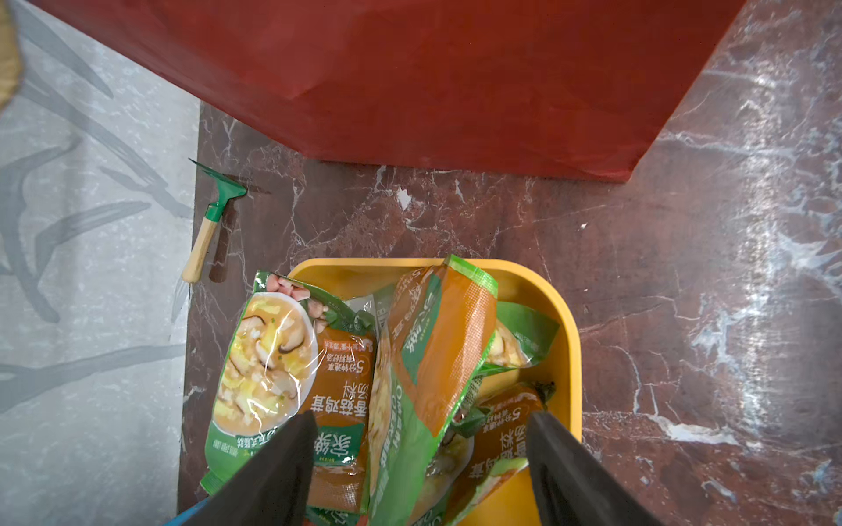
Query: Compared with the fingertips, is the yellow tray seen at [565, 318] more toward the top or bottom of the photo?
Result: top
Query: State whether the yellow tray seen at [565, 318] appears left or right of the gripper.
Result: right
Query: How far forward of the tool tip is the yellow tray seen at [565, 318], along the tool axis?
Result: 2.8 inches
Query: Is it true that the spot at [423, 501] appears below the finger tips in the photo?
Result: yes
